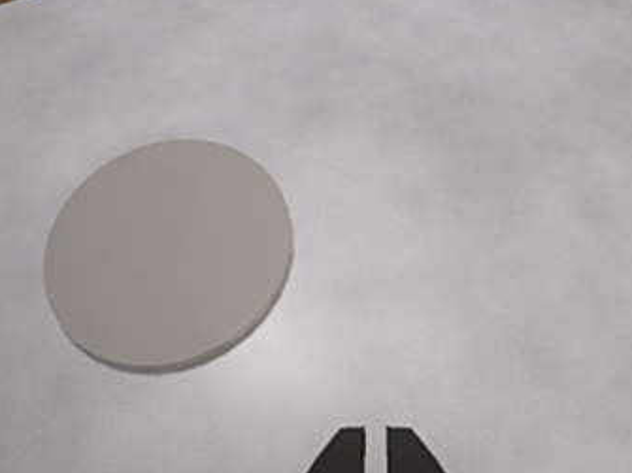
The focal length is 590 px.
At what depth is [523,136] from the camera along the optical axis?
0.691 feet

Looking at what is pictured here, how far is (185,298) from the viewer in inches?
6.91

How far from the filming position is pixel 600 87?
0.23 metres

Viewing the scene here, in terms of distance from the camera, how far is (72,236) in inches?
7.47

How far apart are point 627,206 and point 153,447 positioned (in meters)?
0.18

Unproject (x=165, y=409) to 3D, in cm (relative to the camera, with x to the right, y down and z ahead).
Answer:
(-4.5, 4.9, 16.2)

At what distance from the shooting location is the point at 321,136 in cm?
21.3

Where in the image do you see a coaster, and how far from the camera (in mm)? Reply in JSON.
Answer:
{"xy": [168, 255], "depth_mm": 184}

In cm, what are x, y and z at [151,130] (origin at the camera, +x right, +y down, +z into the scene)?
(-6.3, -4.1, 21.8)

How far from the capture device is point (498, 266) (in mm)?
182

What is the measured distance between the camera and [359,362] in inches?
6.57

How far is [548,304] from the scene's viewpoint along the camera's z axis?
0.17 m
